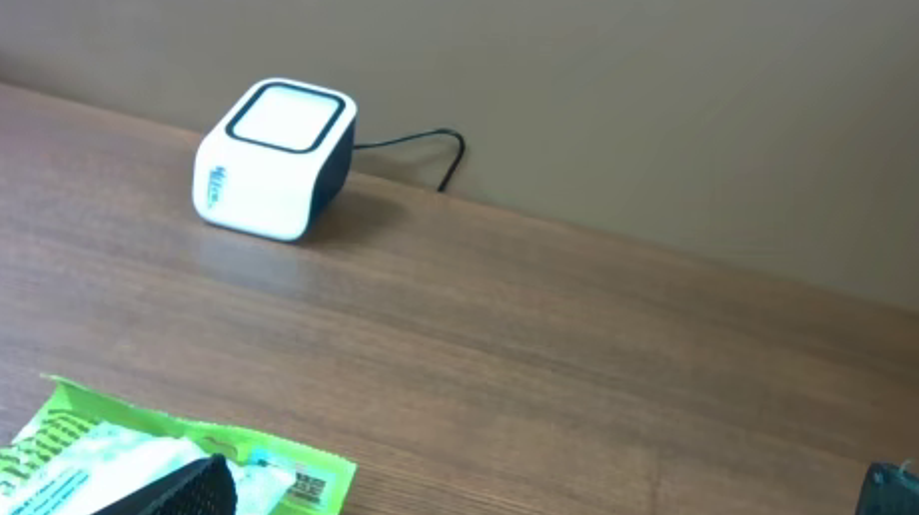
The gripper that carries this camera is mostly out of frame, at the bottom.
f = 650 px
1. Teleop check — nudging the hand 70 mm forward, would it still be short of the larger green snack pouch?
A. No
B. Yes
B
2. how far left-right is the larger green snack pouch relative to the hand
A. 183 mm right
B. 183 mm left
B
